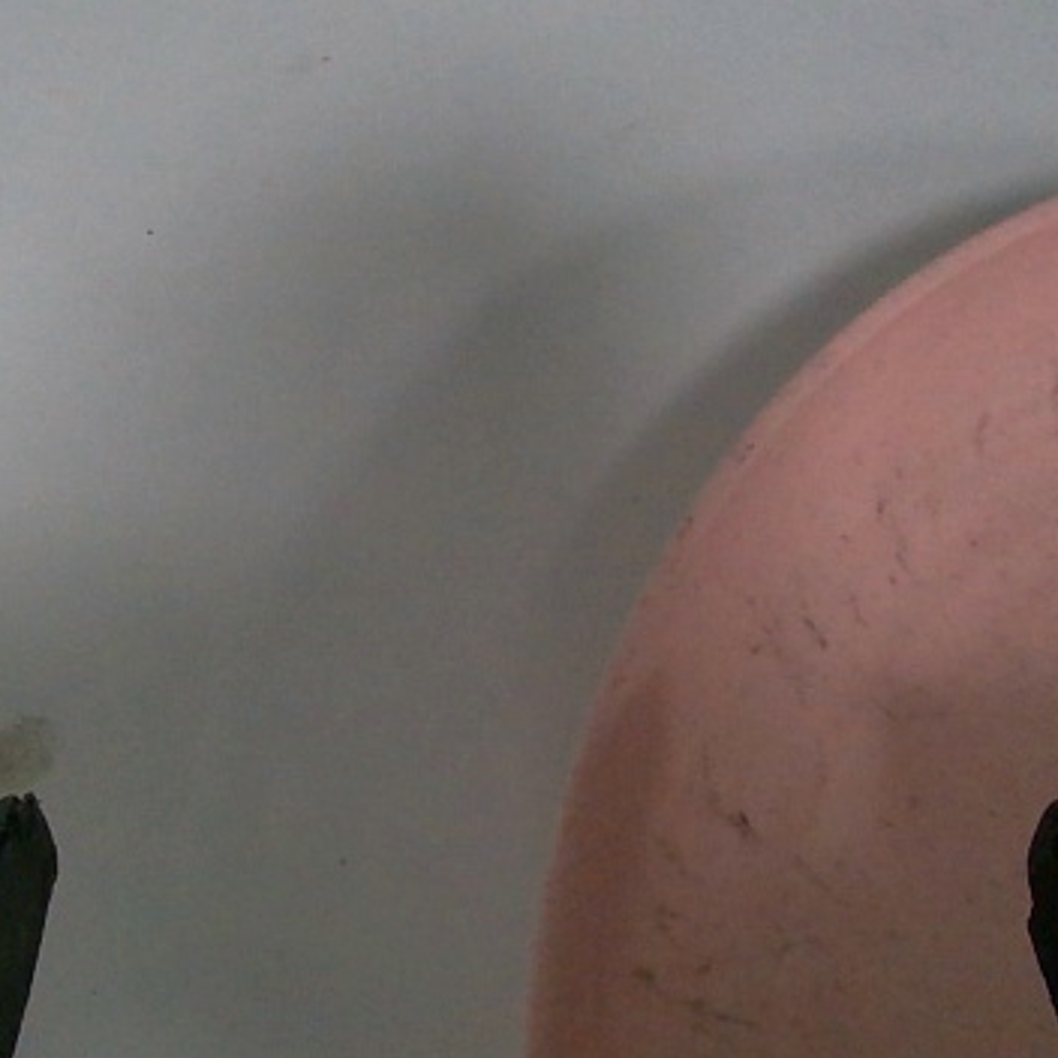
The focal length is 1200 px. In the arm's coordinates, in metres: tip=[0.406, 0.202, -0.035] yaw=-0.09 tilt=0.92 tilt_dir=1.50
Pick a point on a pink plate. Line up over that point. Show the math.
Pink plate: pixel (1029, 551)
Spot straight below the gripper: (482, 878)
Error right in the image ≈ 0.071 m
Error up in the image ≈ 0.041 m
Image right, in the arm's axes = (cos(yaw), sin(yaw)) = (cos(-0.09), sin(-0.09)) = (0.996, -0.090)
Image up, in the arm's axes = (-sin(yaw), cos(yaw)) = (0.090, 0.996)
Move = error right · image right + error up · image up = 0.071 · (0.996, -0.090) + 0.041 · (0.090, 0.996) = (0.074, 0.034) m
Goal = tip + move = (0.406, 0.202) + (0.074, 0.034) = (0.480, 0.236) m
Distance to move = √(0.074² + 0.034²) = 0.081 m
Lined up to begin with (within 0.02 m)? 0.081 ≥ 0.02, so no
